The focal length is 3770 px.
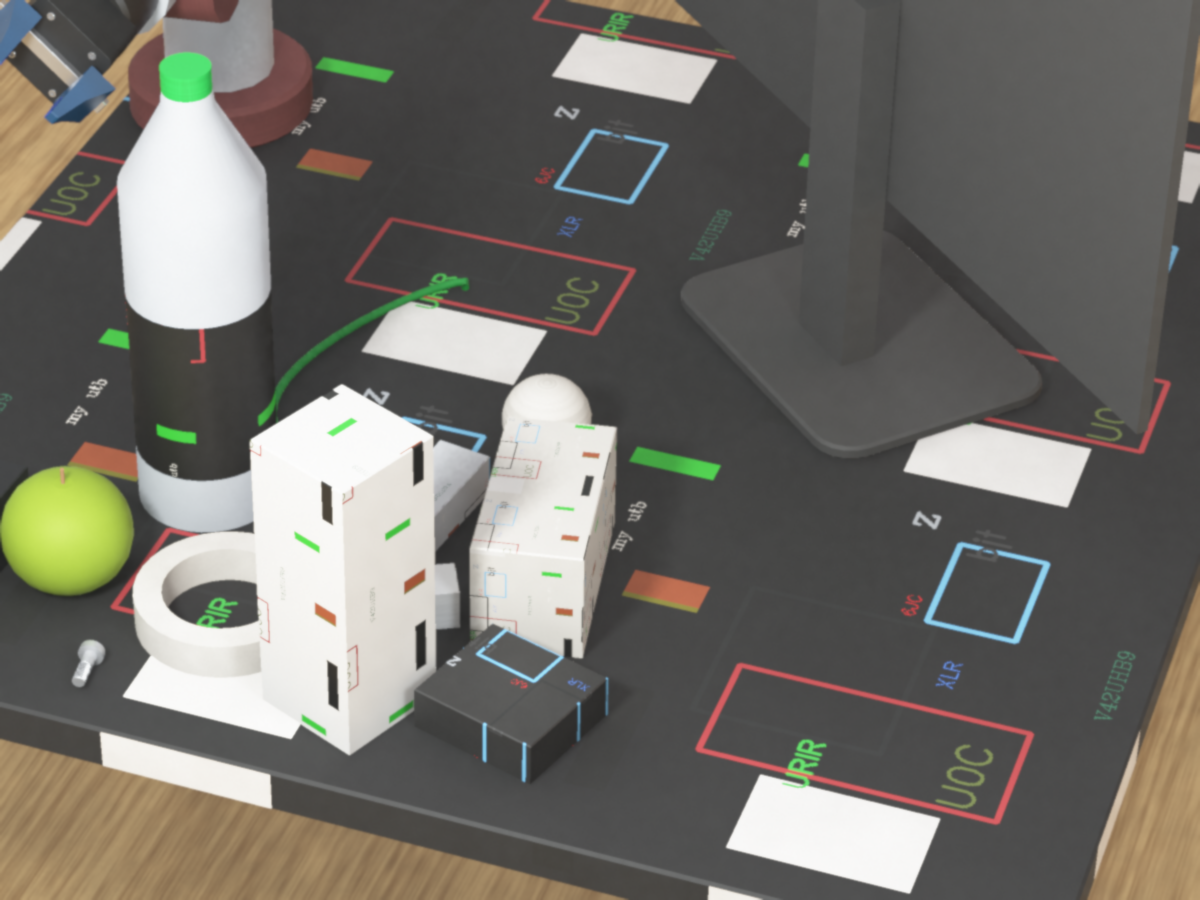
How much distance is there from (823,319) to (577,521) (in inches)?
12.67

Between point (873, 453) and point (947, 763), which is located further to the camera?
point (873, 453)

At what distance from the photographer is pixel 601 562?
230.9 cm

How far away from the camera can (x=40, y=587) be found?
7.453ft

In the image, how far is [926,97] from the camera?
2337 millimetres

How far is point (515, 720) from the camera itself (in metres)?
2.167

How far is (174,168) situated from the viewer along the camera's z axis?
2.203 m

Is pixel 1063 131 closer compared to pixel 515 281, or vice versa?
pixel 1063 131

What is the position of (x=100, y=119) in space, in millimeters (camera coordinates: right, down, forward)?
(-537, -356, 4059)

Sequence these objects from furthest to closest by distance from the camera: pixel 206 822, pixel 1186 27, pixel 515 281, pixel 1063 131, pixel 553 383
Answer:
pixel 206 822 > pixel 515 281 > pixel 553 383 > pixel 1063 131 > pixel 1186 27

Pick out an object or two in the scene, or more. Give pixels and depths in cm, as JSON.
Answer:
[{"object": "bolt", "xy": [88, 659], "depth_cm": 223.1}]

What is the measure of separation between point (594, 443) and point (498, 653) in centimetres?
16.1

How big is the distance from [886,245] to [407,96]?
39.3cm

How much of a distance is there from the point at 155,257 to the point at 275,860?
1023 millimetres

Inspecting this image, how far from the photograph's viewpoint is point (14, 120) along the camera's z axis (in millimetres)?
4055

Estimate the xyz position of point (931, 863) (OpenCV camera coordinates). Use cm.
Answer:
(18.6, 23.2, 212.0)

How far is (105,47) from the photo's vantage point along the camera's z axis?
228.4cm

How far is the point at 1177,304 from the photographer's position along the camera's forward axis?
256.4cm
